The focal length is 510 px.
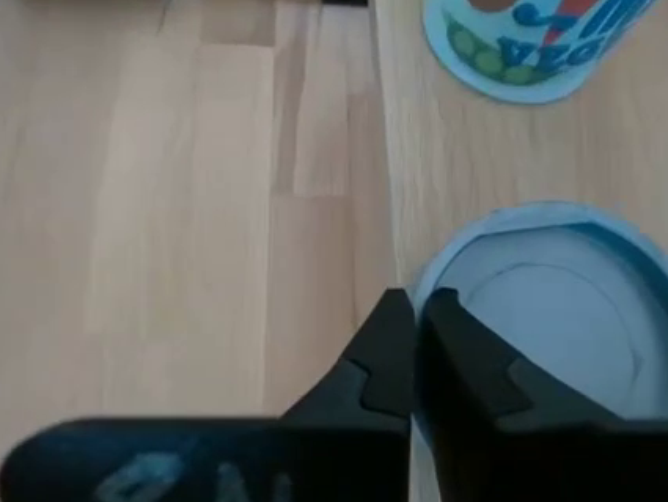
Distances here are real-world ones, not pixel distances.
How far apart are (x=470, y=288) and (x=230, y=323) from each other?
0.631 feet

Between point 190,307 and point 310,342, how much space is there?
0.217 feet

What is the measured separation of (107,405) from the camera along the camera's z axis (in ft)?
0.837

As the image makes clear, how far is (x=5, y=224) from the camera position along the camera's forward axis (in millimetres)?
278

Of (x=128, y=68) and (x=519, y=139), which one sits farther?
(x=128, y=68)

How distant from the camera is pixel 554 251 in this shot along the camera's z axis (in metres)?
0.104

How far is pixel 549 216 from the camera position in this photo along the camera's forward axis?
102 millimetres

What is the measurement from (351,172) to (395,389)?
25.3 centimetres

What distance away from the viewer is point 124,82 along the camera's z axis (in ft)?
1.029

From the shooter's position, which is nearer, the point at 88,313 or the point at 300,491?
the point at 300,491

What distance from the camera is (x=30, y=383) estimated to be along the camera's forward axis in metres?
0.255

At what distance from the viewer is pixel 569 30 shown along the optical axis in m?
0.129

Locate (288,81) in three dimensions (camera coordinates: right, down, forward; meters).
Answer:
(-0.029, -0.110, 0.326)

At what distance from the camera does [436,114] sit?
155mm

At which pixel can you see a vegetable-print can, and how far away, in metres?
[550, 19], 0.126 metres

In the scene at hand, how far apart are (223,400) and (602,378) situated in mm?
201

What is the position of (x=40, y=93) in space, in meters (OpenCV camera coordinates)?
(-0.175, -0.094, 0.305)

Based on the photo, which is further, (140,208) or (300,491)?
(140,208)
